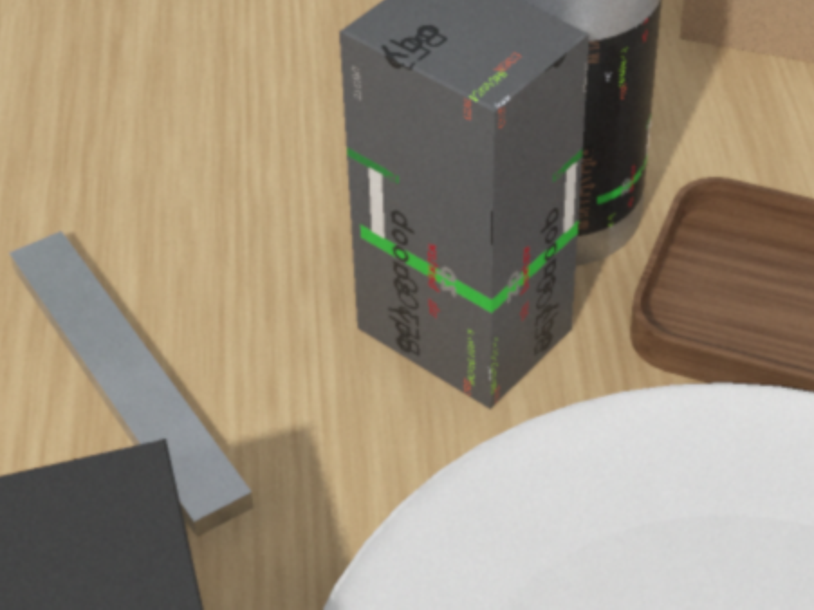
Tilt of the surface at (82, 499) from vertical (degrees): 90 deg
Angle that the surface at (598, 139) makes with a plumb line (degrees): 0 deg
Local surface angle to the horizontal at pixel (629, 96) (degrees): 90 deg
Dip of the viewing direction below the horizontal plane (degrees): 47 deg
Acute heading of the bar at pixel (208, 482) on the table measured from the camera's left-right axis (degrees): 57 deg
